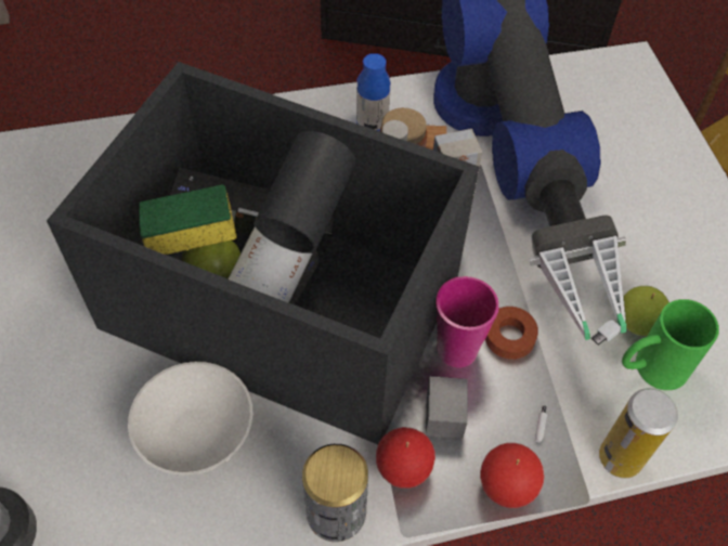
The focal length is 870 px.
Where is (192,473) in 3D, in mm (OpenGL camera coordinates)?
(-183, -215, -941)

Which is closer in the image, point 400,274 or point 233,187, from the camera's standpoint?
point 233,187

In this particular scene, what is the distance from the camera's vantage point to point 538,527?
1875mm

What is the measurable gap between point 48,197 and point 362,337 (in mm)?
586

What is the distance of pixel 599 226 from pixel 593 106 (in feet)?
1.113

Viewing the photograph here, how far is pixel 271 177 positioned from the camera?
3.676 feet

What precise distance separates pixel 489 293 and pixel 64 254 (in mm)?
472

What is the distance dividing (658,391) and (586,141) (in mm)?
381

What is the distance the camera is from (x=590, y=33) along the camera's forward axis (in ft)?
8.230

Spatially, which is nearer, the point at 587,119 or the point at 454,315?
the point at 454,315

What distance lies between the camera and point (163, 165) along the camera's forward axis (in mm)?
1067

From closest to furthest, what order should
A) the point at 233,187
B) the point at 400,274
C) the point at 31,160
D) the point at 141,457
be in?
the point at 141,457 → the point at 233,187 → the point at 400,274 → the point at 31,160

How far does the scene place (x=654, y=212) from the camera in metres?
1.208

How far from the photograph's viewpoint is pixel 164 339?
102.6cm

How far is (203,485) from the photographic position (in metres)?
0.979

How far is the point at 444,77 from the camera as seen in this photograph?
4.263 ft

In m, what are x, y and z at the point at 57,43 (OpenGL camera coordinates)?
(-0.926, 0.695, -2.685)

